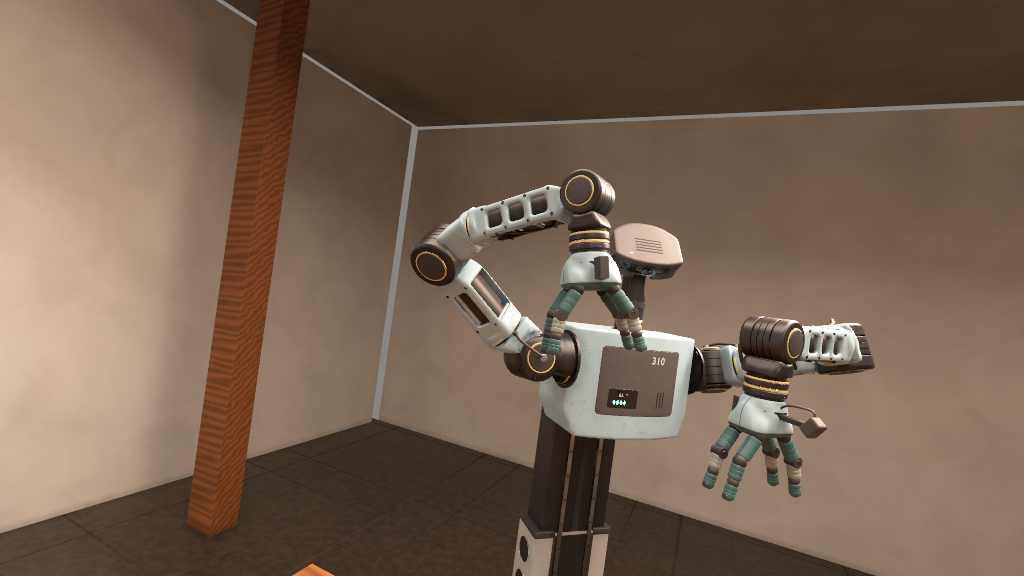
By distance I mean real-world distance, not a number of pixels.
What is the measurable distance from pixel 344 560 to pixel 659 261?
2291mm

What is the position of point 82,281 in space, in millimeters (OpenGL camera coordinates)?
(-2221, 34, -2283)

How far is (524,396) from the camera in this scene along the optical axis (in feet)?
12.681

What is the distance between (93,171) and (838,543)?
16.056ft

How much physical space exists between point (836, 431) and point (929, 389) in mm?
579

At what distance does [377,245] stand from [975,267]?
438.9 centimetres

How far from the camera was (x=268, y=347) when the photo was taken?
329.0 cm

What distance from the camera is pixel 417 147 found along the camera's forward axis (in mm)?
4525

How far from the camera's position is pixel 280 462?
326.1cm

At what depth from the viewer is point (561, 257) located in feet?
12.485

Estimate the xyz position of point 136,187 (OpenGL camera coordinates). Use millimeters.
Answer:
(-2078, 556, -2443)

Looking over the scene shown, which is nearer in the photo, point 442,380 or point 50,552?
point 50,552

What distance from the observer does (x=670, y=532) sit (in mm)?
3000

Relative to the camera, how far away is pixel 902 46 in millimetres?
2351

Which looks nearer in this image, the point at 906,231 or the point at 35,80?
the point at 35,80

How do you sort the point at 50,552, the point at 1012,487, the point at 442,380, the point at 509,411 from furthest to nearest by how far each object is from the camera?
1. the point at 442,380
2. the point at 509,411
3. the point at 1012,487
4. the point at 50,552

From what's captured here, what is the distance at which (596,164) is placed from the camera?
3729 millimetres

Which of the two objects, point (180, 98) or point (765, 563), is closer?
point (180, 98)

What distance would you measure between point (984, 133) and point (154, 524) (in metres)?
5.307

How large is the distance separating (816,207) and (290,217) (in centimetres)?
379.0

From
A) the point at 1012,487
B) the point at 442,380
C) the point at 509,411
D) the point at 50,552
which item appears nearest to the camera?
the point at 50,552

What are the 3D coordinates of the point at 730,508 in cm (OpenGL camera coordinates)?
(156.3, -157.8, -315.8)

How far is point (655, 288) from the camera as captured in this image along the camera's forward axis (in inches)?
136.51
